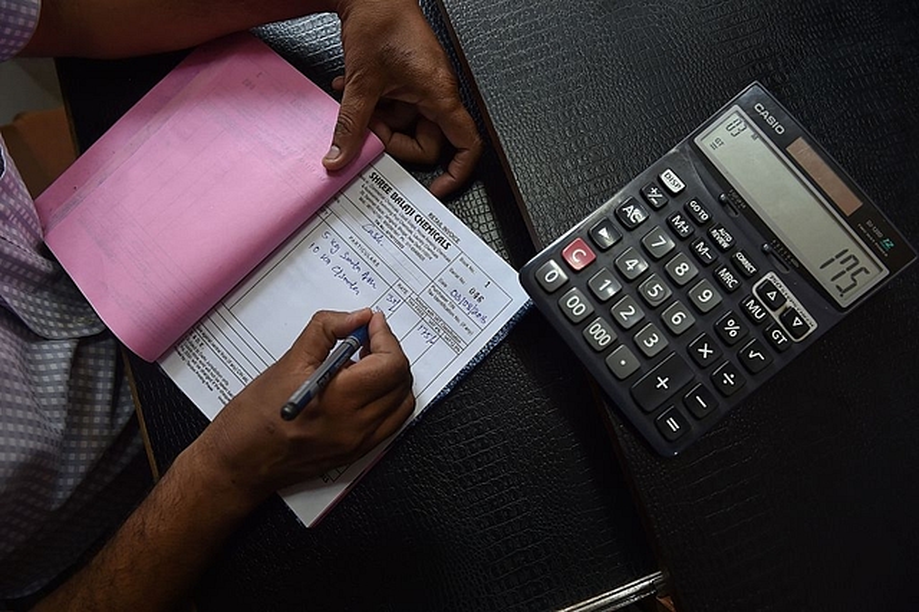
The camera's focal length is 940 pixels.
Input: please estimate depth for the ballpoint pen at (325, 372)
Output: I'd estimate 553 millimetres.
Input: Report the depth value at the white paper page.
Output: Depth: 616 millimetres.
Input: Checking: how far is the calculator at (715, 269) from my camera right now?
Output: Looks like 556 millimetres.
